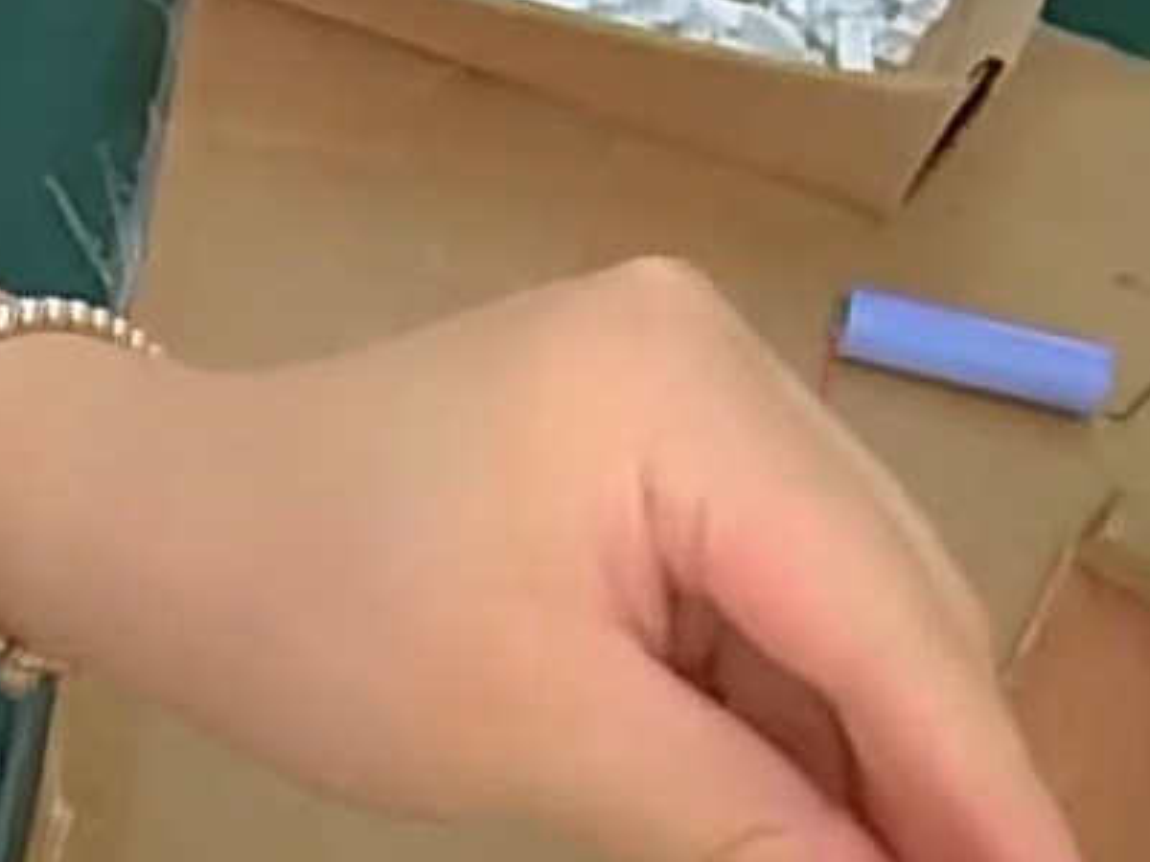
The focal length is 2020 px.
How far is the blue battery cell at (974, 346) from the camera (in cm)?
50.0
